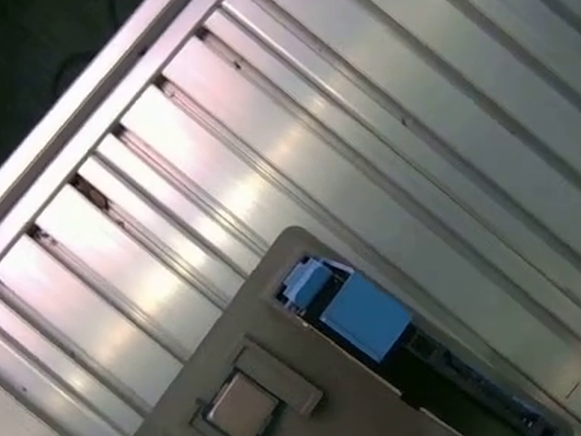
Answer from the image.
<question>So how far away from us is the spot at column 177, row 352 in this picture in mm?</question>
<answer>Its depth is about 359 millimetres.</answer>
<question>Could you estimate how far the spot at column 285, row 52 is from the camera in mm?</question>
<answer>Around 379 millimetres.</answer>
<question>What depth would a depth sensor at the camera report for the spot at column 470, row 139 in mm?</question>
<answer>Close to 374 millimetres.</answer>
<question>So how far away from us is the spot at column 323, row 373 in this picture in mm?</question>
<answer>Close to 349 millimetres.</answer>
